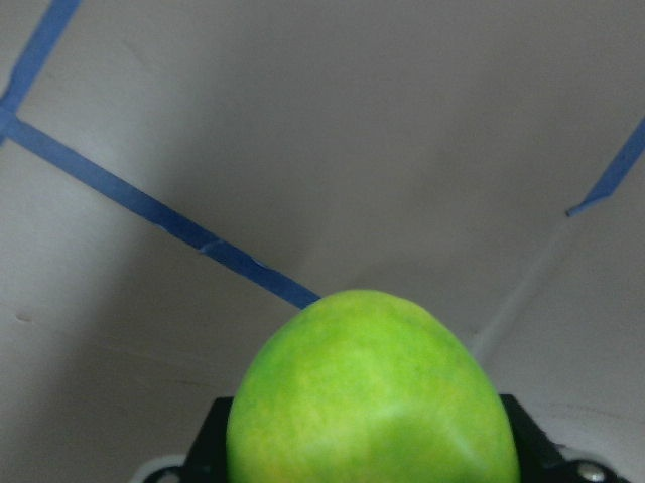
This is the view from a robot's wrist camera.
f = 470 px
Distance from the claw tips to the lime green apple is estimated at 2 cm.
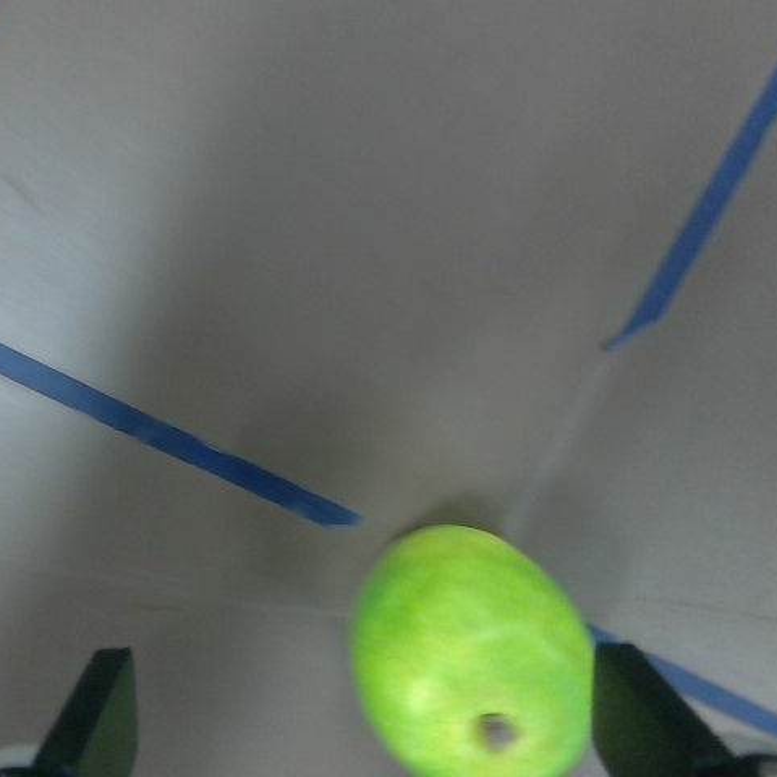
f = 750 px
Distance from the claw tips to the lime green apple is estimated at 8 cm.
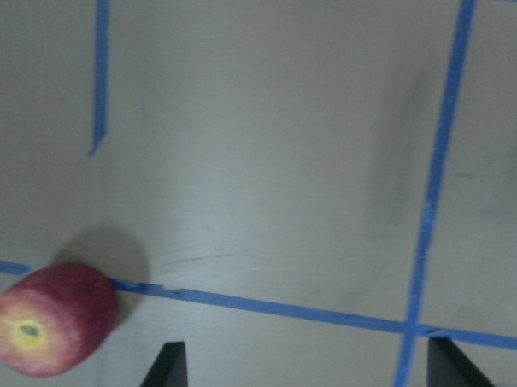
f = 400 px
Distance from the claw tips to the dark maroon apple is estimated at 18 cm.
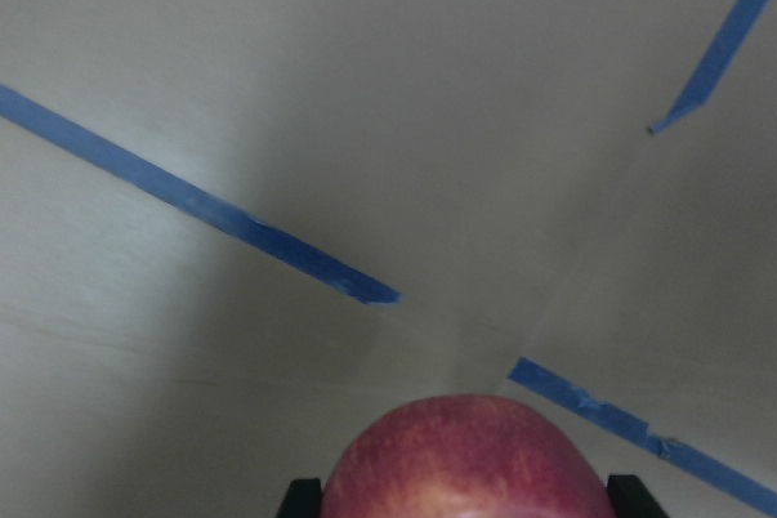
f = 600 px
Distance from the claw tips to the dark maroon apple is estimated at 2 cm.
